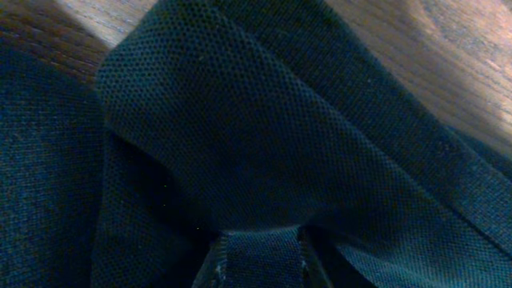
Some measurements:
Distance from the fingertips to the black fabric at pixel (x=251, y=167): twenty-seven millimetres.
